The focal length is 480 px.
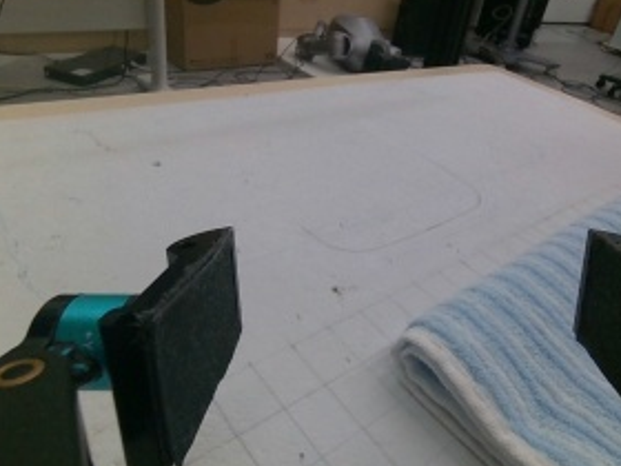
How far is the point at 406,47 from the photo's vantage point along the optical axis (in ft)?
9.29

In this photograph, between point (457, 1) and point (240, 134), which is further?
point (457, 1)

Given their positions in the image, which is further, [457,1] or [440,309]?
[457,1]

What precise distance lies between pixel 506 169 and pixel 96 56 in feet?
7.03

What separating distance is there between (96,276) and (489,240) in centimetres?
21.9

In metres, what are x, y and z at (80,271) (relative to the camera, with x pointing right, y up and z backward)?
(-0.102, -0.017, -0.227)

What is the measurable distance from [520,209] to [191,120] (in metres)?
0.26

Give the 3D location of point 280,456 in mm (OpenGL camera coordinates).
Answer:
(-10, -75, -162)

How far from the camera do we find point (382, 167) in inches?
14.27

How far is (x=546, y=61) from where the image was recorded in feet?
11.11

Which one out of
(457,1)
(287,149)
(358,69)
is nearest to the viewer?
(287,149)

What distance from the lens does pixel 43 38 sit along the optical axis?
2063 millimetres

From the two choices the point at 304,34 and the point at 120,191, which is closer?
the point at 120,191

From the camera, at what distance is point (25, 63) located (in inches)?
82.08

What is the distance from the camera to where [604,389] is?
0.646 feet

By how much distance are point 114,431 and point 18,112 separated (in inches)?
11.09

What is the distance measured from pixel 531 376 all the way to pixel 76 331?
0.18 meters

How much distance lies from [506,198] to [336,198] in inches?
5.38

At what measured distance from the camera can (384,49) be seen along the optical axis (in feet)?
8.01

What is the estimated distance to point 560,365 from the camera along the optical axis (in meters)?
0.20

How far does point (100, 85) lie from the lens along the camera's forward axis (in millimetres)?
1996

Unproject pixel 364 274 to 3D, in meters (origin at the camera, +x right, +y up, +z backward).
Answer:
(0.029, -0.021, -0.250)

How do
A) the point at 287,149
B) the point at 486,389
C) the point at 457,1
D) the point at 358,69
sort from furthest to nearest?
the point at 358,69, the point at 457,1, the point at 287,149, the point at 486,389
